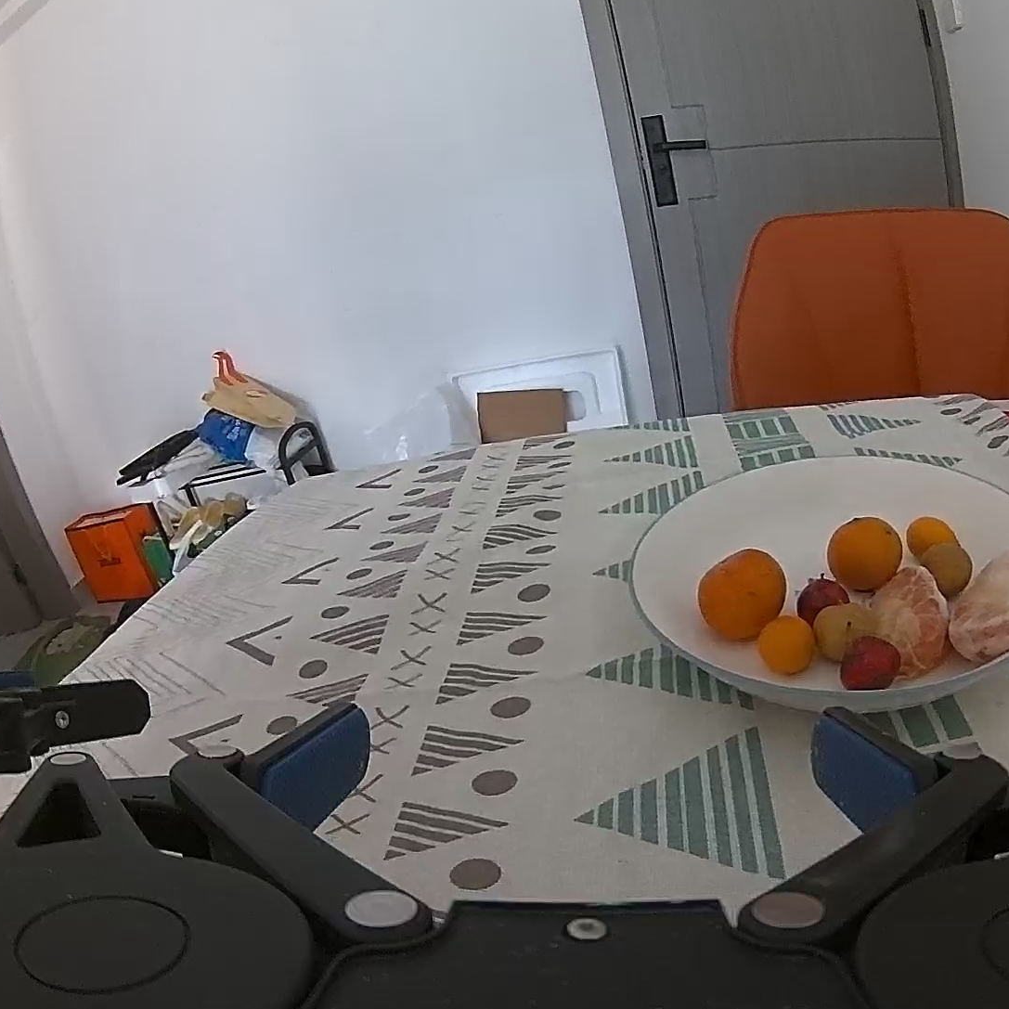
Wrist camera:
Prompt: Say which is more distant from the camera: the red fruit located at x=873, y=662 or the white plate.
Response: the white plate

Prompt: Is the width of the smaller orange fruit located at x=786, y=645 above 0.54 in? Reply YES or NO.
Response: YES

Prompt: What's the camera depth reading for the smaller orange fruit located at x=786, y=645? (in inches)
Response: about 10.9 in

